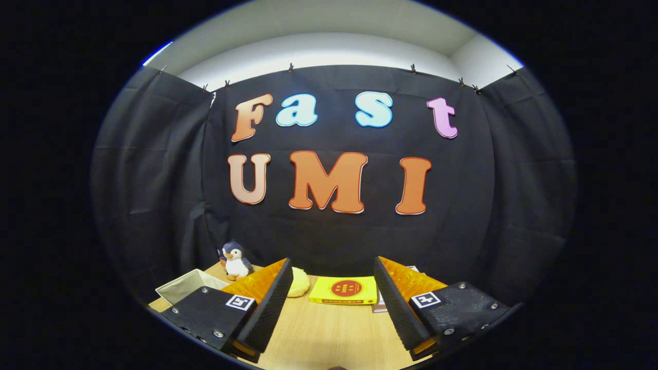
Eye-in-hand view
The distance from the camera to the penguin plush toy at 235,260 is 24in.
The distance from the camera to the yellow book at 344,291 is 21in.
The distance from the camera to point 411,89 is 26in.
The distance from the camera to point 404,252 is 29in.
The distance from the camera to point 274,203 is 33in.
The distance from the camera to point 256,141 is 32in.
